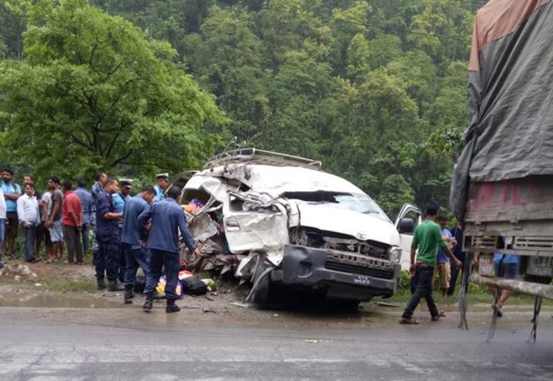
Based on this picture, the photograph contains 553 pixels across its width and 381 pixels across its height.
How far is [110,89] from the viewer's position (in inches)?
706

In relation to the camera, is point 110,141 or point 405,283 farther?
point 110,141

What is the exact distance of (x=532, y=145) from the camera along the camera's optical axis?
612 cm

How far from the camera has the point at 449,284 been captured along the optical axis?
1261 cm

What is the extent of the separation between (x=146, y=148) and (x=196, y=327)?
11390mm

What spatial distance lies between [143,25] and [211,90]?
39.2 ft

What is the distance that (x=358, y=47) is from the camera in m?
68.9

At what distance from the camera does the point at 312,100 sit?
197 feet

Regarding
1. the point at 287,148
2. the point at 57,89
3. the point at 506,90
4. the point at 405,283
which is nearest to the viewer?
the point at 506,90

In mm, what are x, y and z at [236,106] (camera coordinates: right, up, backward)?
(-3058, 6397, -53438)

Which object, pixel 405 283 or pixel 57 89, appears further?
pixel 57 89

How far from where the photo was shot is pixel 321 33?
70.2 m

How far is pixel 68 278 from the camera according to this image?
12.0 meters

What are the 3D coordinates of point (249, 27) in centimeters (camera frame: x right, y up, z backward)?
(-268, 1594, -6862)

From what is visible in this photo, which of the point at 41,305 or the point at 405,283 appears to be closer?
the point at 41,305

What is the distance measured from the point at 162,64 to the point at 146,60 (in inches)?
29.9

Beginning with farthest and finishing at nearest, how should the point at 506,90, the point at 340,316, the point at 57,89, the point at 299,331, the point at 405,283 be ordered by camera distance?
the point at 57,89 > the point at 405,283 > the point at 340,316 > the point at 299,331 > the point at 506,90

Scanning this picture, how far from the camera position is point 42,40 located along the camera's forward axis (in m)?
18.7

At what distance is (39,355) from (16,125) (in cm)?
1319

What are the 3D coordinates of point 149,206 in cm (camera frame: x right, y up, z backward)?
(-182, -23, -1002)

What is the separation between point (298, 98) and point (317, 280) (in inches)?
1922

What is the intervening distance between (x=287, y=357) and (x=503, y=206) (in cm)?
249

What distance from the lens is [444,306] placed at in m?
11.6
